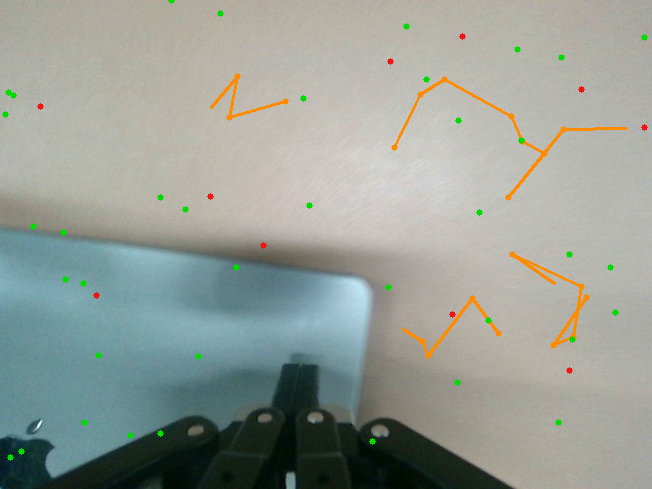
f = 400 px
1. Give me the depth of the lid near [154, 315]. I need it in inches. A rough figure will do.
7 inches
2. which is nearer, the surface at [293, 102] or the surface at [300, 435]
the surface at [300, 435]
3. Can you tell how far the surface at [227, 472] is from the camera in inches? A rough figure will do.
3 inches
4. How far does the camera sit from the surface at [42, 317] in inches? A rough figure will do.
7 inches
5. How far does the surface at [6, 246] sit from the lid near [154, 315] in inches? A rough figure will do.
3 inches
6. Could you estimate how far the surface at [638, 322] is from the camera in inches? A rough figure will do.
8 inches
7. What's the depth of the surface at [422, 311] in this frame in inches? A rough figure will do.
7 inches
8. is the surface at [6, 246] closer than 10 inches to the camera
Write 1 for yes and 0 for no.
1
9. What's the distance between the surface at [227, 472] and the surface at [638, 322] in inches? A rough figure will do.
8 inches
